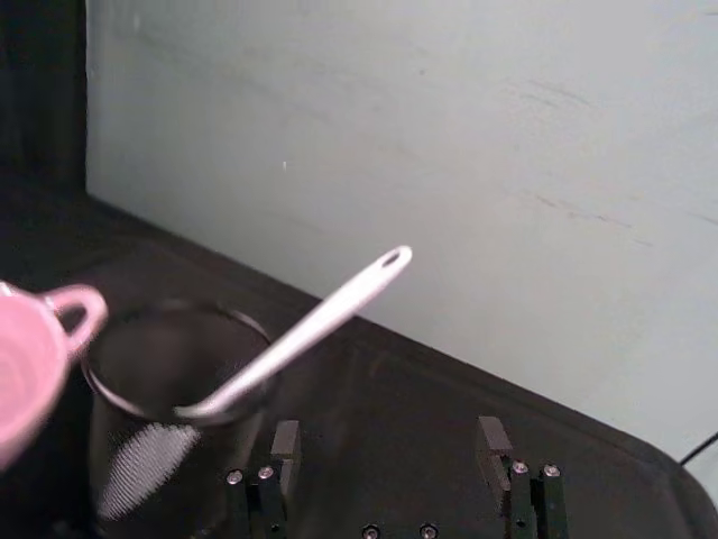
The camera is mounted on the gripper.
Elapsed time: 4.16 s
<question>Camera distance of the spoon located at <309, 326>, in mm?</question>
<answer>216</answer>
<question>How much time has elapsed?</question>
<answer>4.16 seconds</answer>
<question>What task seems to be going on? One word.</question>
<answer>Sorting</answer>
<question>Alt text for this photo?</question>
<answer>A white utensil leans out of a black mesh holder beside a pink cup on a dark surface.</answer>
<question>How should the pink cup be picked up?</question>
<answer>Gently, by its handle.</answer>
